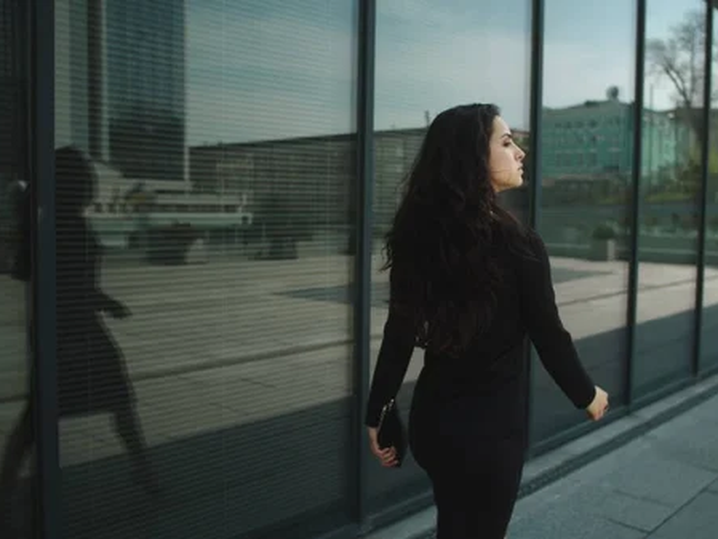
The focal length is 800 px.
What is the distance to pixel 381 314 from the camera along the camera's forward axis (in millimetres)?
4114

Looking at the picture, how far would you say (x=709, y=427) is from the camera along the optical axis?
5.99m

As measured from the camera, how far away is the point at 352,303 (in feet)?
13.0

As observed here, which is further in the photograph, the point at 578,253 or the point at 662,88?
the point at 662,88

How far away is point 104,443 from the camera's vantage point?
9.76 ft

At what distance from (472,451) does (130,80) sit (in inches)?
70.2

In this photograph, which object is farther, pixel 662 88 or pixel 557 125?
pixel 662 88

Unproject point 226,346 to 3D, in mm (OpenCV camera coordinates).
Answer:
(-545, 316, 3344)

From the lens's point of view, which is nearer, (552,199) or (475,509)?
(475,509)

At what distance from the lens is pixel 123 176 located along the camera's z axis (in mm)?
2916

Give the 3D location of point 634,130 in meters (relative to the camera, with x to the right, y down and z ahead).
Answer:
(2.16, -1.10, 6.20)

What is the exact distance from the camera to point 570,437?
5.48 meters

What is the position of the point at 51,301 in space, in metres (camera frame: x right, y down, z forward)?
(-1.03, 0.11, 2.76)

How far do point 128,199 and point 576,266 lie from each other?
356 centimetres

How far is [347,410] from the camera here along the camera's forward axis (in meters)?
3.95

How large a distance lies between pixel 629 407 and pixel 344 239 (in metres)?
3.45

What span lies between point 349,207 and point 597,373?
2961 mm

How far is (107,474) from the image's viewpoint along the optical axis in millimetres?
2997

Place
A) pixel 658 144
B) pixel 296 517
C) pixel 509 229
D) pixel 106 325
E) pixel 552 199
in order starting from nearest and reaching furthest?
pixel 509 229
pixel 106 325
pixel 296 517
pixel 552 199
pixel 658 144

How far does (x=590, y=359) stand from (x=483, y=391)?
3831mm

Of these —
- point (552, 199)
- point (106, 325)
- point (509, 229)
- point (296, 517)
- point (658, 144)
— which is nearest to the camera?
point (509, 229)

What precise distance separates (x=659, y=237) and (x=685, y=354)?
130 cm

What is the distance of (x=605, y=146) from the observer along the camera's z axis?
5.83 meters
